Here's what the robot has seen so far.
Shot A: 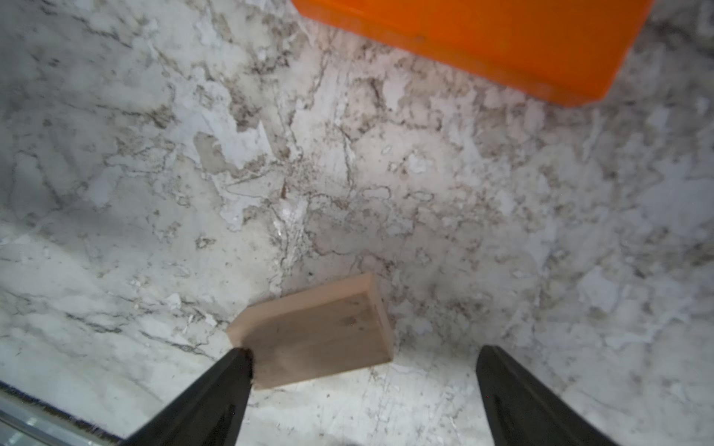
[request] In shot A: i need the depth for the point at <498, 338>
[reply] Roughly 9.8 cm.
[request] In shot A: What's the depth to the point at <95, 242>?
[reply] About 11.0 cm.
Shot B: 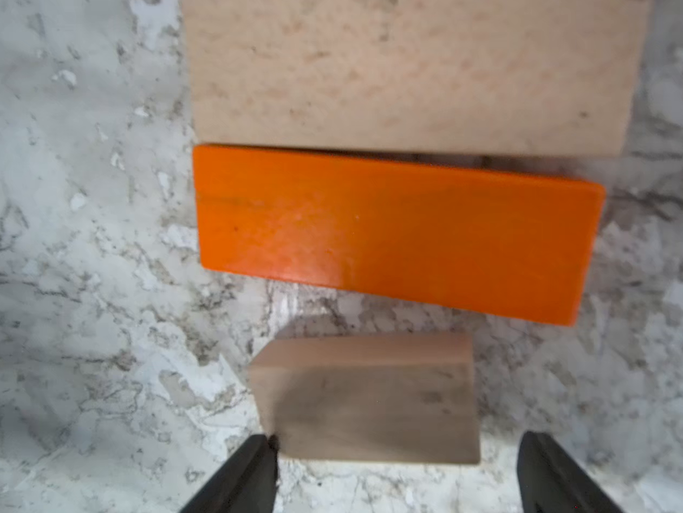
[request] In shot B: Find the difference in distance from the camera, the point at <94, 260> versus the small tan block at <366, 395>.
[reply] I'd say 3.6 cm.
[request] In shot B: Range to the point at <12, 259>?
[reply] Estimated at 13.7 cm.
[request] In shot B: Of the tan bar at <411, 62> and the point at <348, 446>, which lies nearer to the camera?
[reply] The tan bar at <411, 62> is in front.
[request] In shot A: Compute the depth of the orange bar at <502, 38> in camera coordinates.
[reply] The orange bar at <502, 38> sits about 6.2 cm away.
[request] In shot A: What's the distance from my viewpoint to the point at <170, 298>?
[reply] Roughly 11.2 cm from the viewpoint.
